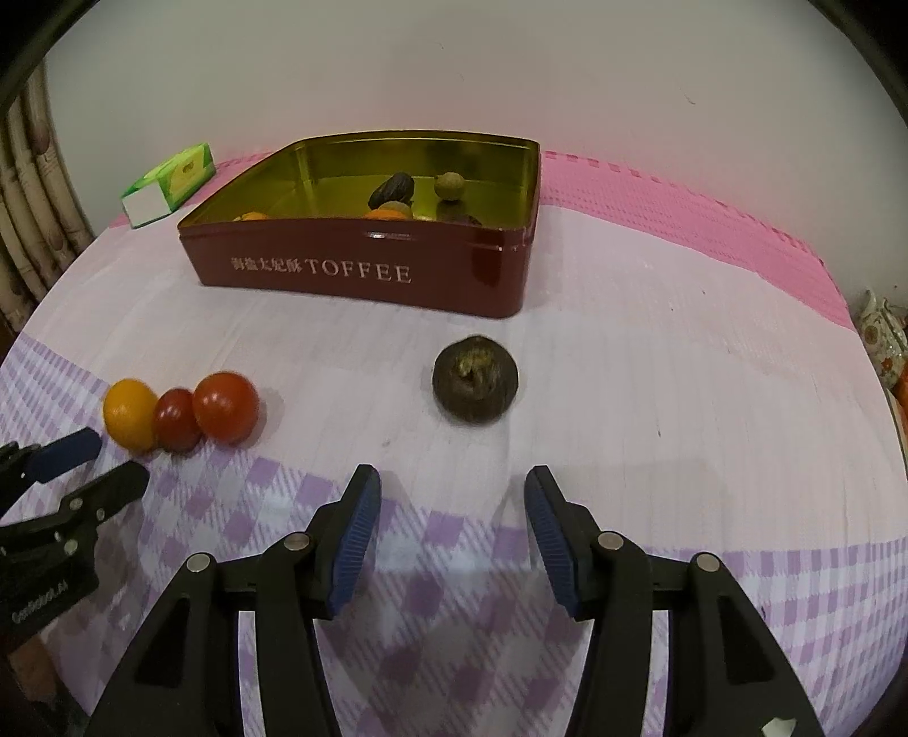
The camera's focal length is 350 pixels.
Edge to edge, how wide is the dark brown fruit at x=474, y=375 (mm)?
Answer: 33 mm
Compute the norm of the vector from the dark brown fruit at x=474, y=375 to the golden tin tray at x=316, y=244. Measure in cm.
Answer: 10.5 cm
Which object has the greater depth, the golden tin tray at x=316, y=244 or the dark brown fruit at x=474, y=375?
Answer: the golden tin tray
